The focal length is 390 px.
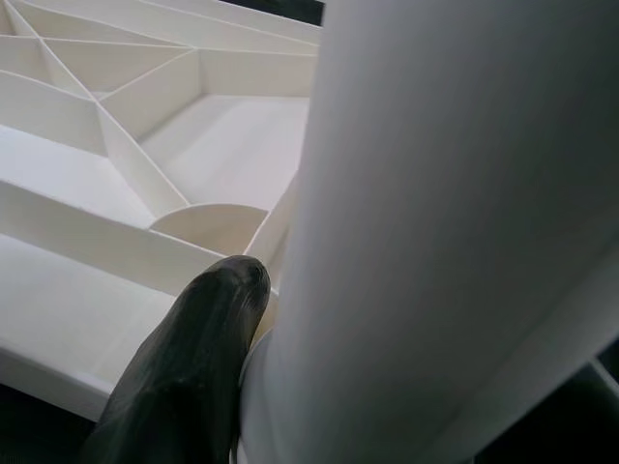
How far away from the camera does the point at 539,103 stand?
42mm

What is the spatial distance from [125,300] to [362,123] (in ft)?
0.411

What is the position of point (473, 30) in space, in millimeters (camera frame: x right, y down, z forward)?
(17, -21, 41)

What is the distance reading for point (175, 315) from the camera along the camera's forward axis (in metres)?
0.066

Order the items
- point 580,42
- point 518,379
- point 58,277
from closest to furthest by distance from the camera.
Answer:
point 580,42 < point 518,379 < point 58,277

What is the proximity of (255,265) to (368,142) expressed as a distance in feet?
0.163

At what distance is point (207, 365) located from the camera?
0.192ft

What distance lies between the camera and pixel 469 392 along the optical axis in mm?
62

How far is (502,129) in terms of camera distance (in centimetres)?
4.4

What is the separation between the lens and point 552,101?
4.1cm

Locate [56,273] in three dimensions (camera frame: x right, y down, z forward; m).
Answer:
(-0.095, 0.017, 0.145)

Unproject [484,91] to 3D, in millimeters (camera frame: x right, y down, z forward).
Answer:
(19, -15, 43)

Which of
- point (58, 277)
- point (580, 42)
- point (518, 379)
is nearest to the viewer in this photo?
point (580, 42)

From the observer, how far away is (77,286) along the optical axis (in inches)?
5.62

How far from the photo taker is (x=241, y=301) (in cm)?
7.1

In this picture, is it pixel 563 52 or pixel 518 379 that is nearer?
pixel 563 52

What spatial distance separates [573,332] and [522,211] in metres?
0.027

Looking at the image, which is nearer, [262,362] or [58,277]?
[262,362]

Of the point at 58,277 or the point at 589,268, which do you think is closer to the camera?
the point at 589,268

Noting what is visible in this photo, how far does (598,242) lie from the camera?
0.048m

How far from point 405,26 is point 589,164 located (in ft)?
0.084

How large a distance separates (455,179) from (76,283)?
0.144 m
